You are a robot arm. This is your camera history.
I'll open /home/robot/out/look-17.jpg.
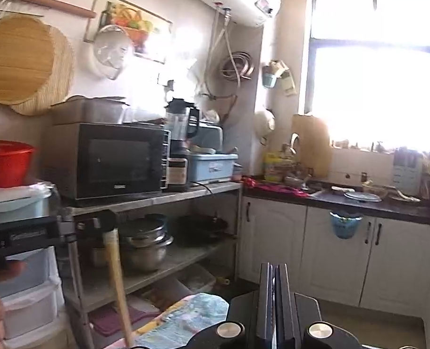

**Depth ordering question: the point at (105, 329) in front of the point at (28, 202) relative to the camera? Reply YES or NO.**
NO

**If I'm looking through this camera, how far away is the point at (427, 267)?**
1.22 meters

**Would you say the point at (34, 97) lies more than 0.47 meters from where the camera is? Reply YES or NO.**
YES

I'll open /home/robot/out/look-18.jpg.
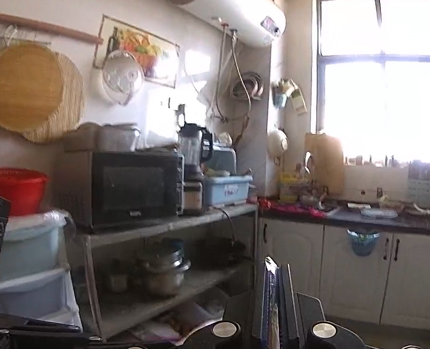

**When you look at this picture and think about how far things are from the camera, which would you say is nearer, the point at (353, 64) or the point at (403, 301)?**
the point at (403, 301)

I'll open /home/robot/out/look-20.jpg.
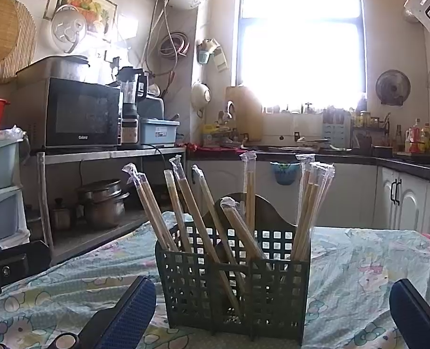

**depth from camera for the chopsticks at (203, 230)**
0.31 meters

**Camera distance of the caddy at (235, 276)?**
0.31 meters

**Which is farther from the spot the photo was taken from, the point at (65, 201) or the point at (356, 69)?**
the point at (356, 69)

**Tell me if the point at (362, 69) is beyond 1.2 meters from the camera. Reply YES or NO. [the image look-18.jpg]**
YES

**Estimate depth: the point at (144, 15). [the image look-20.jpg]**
1.94 meters

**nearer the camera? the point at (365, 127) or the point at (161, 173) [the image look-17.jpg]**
the point at (161, 173)

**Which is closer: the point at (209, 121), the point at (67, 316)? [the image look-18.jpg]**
the point at (67, 316)

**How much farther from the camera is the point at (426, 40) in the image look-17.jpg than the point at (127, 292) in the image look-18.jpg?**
0.43 meters

